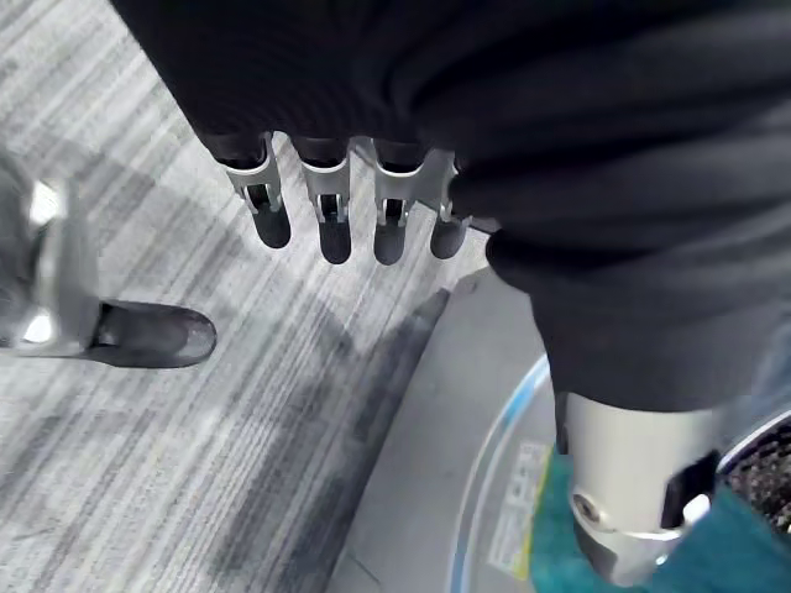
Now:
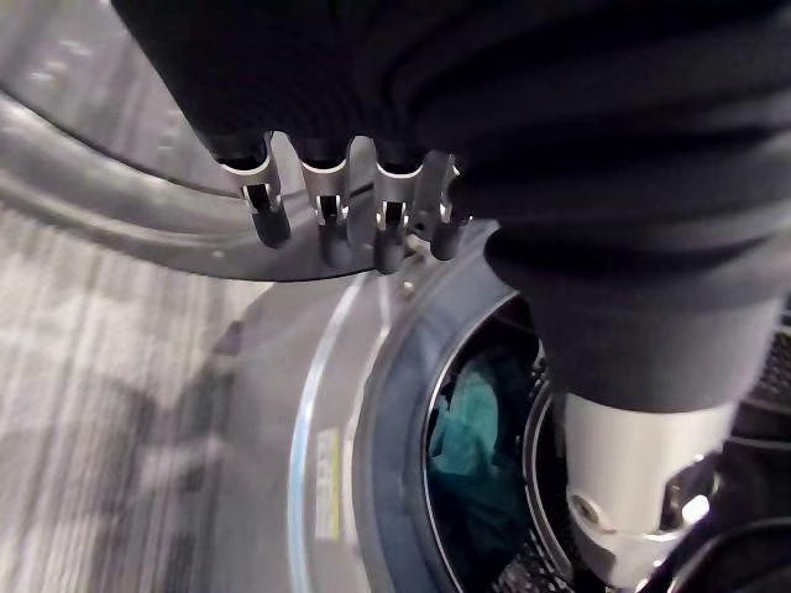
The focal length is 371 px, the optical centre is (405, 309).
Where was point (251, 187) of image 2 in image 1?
on the gripper
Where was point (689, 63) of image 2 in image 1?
on the gripper
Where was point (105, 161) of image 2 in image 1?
hidden
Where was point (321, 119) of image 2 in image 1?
on the gripper
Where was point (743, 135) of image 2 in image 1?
on the gripper
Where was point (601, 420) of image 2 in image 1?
on the gripper
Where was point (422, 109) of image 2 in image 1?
on the gripper
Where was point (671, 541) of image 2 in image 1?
on the gripper
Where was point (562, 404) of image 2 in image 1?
on the gripper
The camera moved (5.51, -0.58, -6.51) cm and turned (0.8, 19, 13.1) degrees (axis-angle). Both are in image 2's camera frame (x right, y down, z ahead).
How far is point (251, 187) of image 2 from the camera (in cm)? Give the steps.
In image 1: it moves with the camera, so can't triangulate
Depth ≈ 13.5 cm
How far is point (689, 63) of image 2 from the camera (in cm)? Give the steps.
In image 1: it moves with the camera, so can't triangulate
Depth ≈ 4.1 cm
